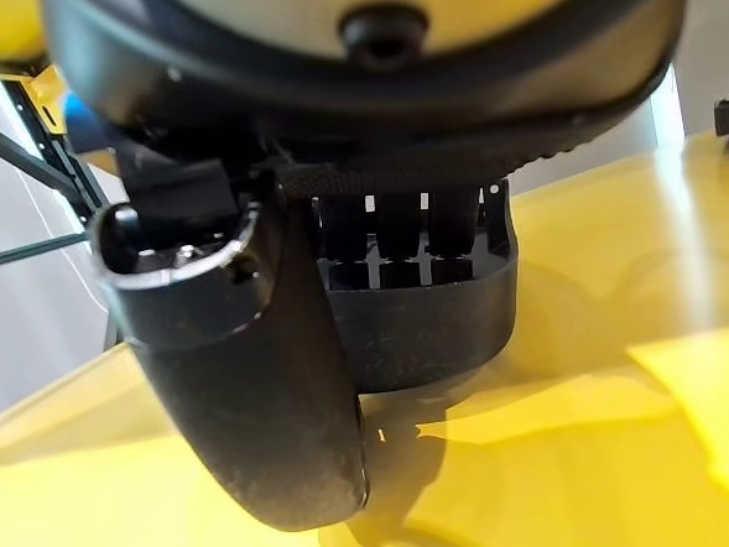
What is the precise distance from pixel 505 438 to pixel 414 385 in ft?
0.100

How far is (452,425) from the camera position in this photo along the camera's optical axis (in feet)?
0.395

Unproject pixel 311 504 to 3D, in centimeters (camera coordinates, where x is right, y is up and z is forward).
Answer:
(-1.0, -4.5, 7.2)

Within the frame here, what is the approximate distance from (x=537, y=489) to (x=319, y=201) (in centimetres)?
10.0

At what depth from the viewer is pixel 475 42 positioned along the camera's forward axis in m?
0.045

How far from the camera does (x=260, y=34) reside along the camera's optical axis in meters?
0.044

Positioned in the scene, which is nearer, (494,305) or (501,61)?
(501,61)

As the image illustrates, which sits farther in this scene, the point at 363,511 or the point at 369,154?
the point at 363,511

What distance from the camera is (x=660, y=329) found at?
0.128 m

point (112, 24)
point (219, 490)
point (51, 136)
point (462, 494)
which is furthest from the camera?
point (51, 136)

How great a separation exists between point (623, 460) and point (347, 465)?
0.070 meters

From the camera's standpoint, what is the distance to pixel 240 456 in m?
0.063

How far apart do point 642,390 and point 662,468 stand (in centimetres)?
2.8

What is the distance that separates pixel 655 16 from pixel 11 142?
2.352ft

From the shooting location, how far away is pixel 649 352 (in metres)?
0.121

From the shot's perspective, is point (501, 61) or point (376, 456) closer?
point (501, 61)

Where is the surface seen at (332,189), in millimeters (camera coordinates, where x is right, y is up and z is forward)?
(-6, 16, 71)

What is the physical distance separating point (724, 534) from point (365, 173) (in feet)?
0.317

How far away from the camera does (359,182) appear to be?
6.9 centimetres

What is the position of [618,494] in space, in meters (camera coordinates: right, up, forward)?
(0.058, -0.050, 0.083)

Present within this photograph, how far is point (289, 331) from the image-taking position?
0.058 m

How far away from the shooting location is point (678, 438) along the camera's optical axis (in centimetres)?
9.0

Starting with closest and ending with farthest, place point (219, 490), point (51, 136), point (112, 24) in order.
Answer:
point (112, 24) → point (219, 490) → point (51, 136)
